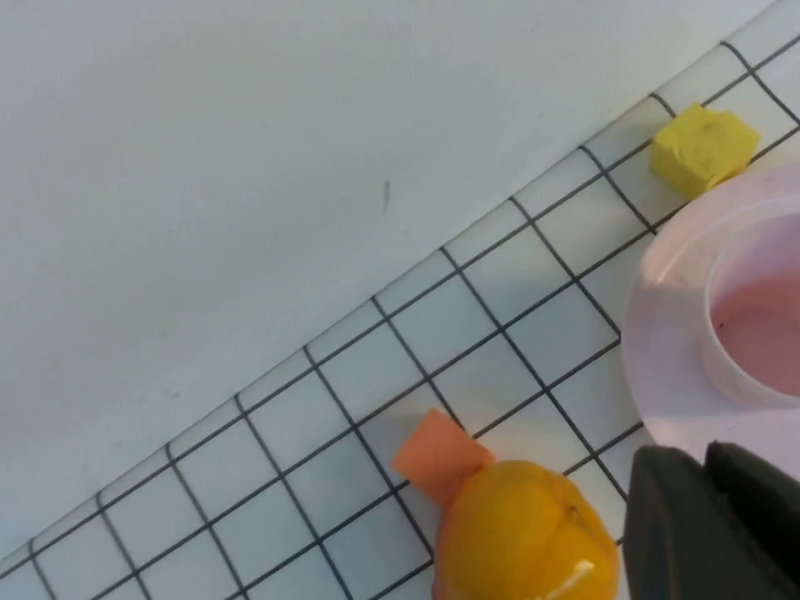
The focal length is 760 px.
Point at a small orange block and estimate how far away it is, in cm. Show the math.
Position in the image: (440, 454)
Opposite edges: (417, 487), (465, 431)
Size in the image = √((465 − 417)² + (487 − 431)²) = 74 px
Real size ≈ 3.8 cm
Distance from the camera = focal length × real size ÷ size in the image = 760 × 3.8 ÷ 74 = 39.0 cm
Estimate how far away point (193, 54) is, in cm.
22.8
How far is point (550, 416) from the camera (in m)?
0.402
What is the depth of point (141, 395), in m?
0.374
